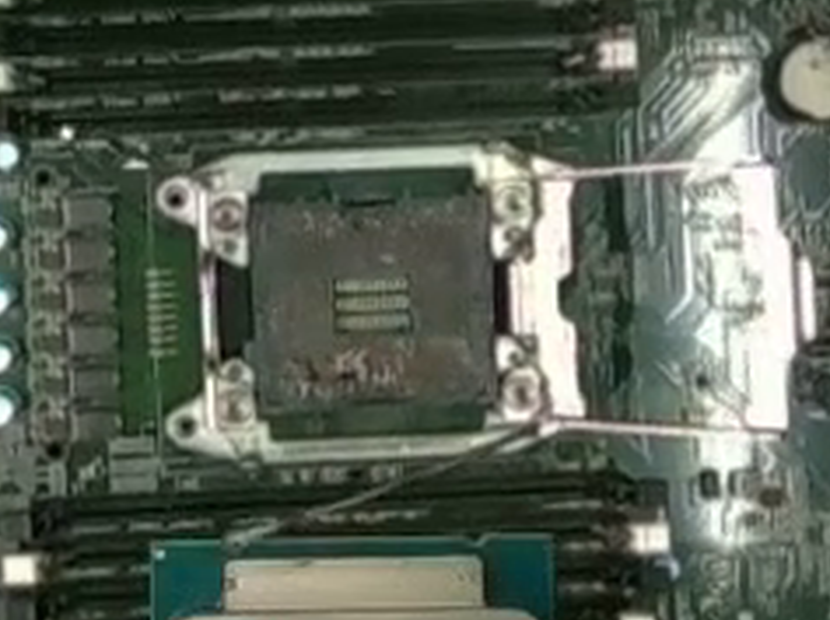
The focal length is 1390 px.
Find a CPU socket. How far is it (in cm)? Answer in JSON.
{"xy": [383, 317], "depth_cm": 34.1}
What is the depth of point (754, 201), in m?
0.30
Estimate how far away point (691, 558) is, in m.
0.34
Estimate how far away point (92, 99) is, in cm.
34.3
